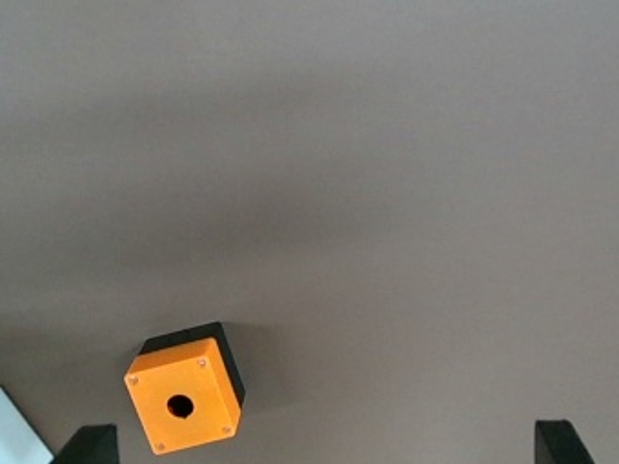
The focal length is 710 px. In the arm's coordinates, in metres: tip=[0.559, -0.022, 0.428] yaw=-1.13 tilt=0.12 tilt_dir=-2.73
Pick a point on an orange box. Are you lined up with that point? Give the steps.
Orange box: at (184, 386)
Where the gripper would land: (357, 125)
Offset right in the picture ~ -0.143 m
Offset up in the picture ~ -0.203 m
Picture right, in the arm's axes = (cos(yaw), sin(yaw)) = (cos(-1.13), sin(-1.13)) = (0.427, -0.904)
Picture up, in the arm's axes = (-sin(yaw), cos(yaw)) = (0.904, 0.427)
Move = offset right * picture right + offset up * picture up = -0.143 * (0.427, -0.904) + (-0.203) * (0.904, 0.427) = (-0.245, 0.043) m
New position = tip + move = (0.559, -0.022) + (-0.245, 0.043) = (0.314, 0.021) m
Distance to move = sqrt((-0.245)**2 + 0.043**2) = 0.249 m
Lined up (within 0.02 m)? 0.249 >= 0.02, so no
